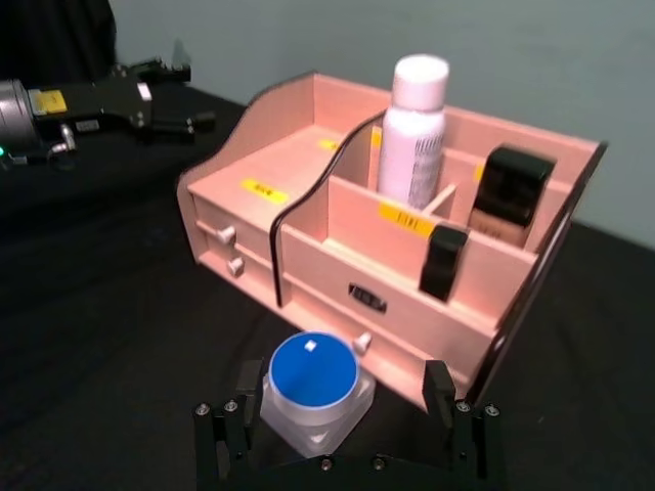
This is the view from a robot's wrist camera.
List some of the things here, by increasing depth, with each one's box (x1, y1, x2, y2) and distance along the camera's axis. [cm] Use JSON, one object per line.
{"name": "jar with blue lid", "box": [262, 332, 375, 457], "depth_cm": 23.0}
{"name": "pink desktop organizer", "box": [178, 74, 606, 407], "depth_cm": 29.4}

